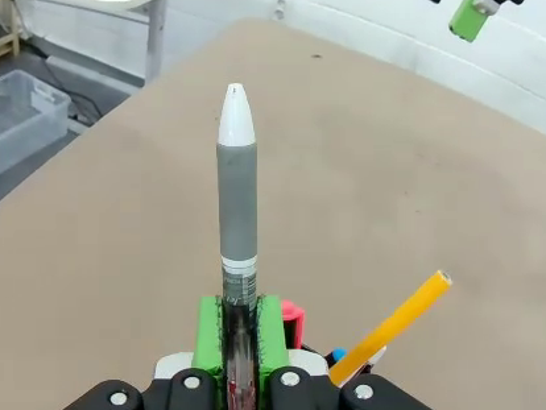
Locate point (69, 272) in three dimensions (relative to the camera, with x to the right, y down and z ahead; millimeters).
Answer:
(-143, 48, 313)

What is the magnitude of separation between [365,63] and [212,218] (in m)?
0.400

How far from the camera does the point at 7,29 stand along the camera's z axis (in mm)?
1972

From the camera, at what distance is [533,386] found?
12.60 inches

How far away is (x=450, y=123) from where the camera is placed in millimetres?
587

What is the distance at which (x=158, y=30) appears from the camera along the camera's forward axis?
1003 mm

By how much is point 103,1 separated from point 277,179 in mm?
471

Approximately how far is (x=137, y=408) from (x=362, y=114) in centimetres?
50.2

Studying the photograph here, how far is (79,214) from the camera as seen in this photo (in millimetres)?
354

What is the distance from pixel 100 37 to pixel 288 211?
1869mm

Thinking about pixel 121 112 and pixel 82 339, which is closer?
pixel 82 339

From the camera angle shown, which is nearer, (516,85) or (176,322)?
(176,322)

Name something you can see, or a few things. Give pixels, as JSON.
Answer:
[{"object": "silver-white pen", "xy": [238, 178]}, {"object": "pencil", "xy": [393, 327]}]

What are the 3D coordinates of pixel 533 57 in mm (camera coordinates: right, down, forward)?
(876, -480, 1378)

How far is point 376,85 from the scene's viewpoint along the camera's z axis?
0.620 meters

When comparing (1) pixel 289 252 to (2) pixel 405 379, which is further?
(1) pixel 289 252

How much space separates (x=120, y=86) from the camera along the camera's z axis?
1.942 meters

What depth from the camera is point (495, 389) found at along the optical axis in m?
0.314
